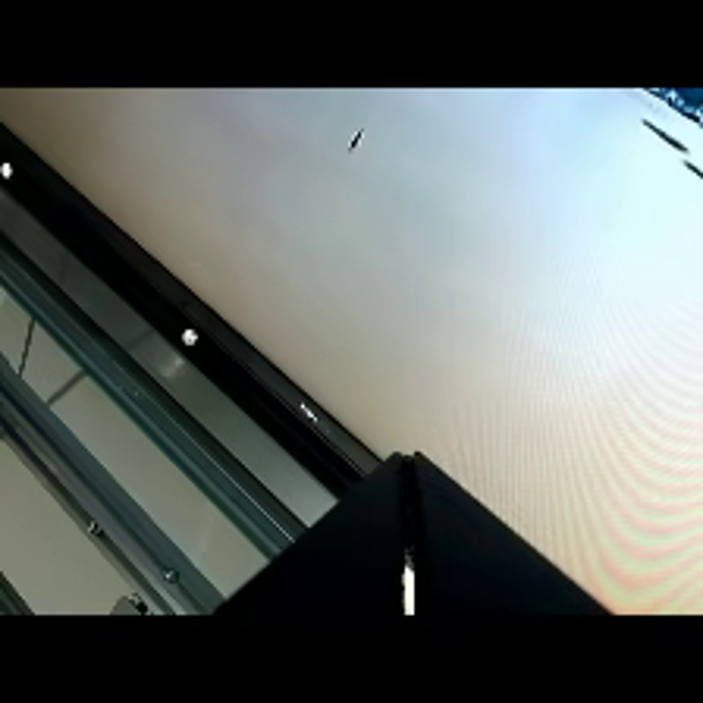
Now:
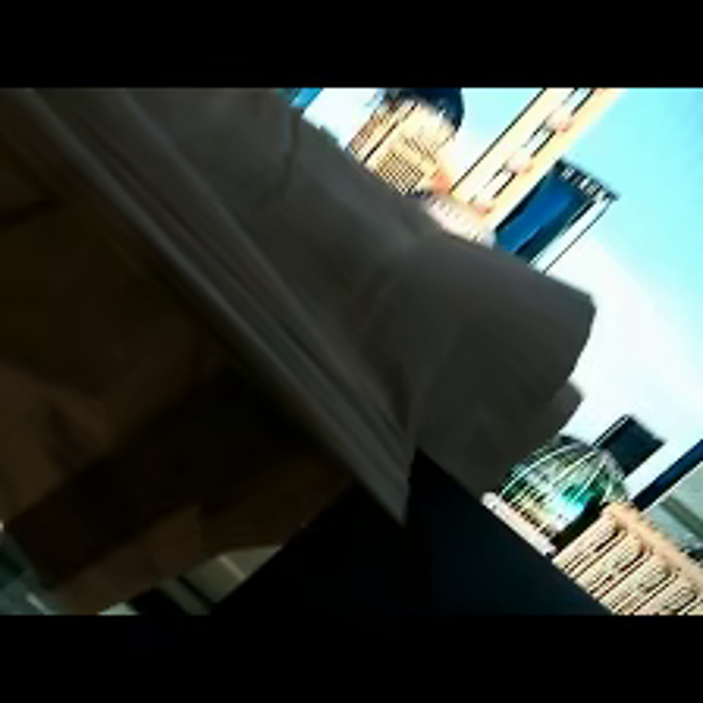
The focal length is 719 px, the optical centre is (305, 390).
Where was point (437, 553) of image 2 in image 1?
on the gripper
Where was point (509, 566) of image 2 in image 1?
on the gripper
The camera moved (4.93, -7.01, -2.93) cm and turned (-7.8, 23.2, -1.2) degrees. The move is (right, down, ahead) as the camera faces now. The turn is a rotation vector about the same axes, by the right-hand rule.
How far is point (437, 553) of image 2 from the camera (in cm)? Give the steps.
In image 1: it moves with the camera, so can't triangulate
Estimated depth ≈ 11.7 cm
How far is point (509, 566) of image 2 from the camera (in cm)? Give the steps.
In image 1: it moves with the camera, so can't triangulate
Estimated depth ≈ 11.1 cm
